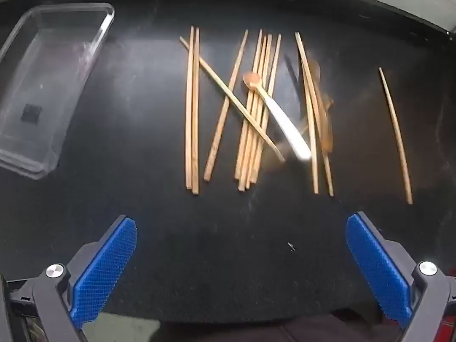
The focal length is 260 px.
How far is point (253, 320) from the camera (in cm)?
24.7
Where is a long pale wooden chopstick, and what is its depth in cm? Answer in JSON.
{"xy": [390, 105], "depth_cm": 37.5}
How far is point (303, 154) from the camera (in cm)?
30.5
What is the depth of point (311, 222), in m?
0.295
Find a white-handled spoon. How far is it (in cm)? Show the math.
Location: (253, 81)
Edge pixels: (247, 72), (309, 160)
Apparent size = sqrt((309 - 247)^2 + (160 - 72)^2) = 108 px
Real size: about 14.2 cm
Depth = focal length * real size / apparent size = 260 * 14.2 / 108 = 34.2 cm
